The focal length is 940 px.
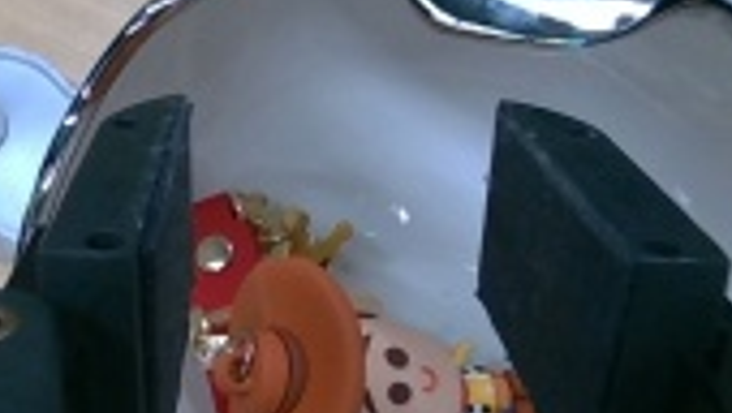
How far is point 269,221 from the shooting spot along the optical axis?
0.633ft

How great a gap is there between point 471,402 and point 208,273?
2.26 inches

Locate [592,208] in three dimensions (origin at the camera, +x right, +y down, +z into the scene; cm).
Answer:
(2.0, 0.0, 8.7)

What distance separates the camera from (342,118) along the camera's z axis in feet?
0.660

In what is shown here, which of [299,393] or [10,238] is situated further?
[10,238]

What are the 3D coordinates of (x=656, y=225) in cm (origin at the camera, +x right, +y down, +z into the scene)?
(2.4, 0.1, 8.3)

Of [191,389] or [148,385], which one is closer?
[148,385]

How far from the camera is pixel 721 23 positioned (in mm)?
143

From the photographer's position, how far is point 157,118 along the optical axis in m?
0.102

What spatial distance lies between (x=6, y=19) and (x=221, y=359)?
0.166 m

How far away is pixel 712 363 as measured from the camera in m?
0.079

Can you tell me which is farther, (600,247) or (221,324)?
(221,324)

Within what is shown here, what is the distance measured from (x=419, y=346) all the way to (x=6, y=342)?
11.7 cm

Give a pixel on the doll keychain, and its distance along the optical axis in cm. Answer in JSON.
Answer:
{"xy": [325, 385], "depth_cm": 15.8}

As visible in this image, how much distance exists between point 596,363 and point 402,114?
0.125 metres

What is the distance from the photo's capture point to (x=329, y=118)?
20.0cm

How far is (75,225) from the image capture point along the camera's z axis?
0.078 metres

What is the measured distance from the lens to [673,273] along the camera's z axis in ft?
0.256
